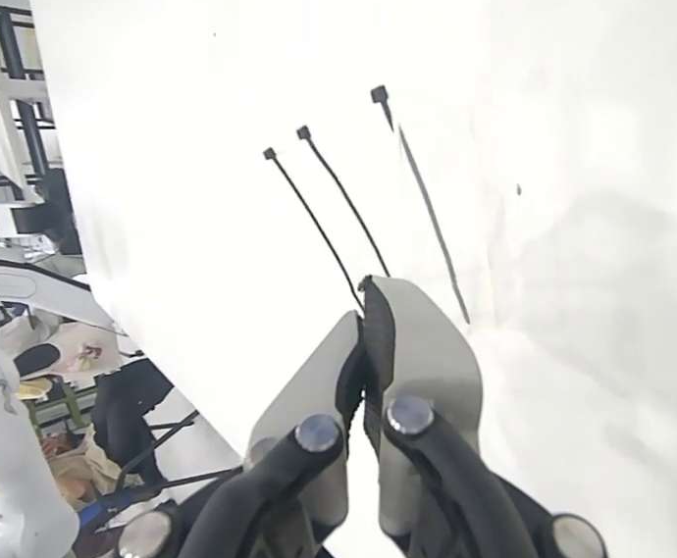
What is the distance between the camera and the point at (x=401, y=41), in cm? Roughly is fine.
Around 18 cm.
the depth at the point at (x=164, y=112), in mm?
The camera is 413 mm from the point at (x=164, y=112).
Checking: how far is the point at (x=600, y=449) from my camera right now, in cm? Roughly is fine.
Roughly 14 cm.
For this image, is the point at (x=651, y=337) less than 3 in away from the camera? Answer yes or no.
no
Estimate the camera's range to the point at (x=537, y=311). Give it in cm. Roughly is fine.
Depth: 16 cm.
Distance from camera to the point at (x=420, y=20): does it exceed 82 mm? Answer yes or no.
yes
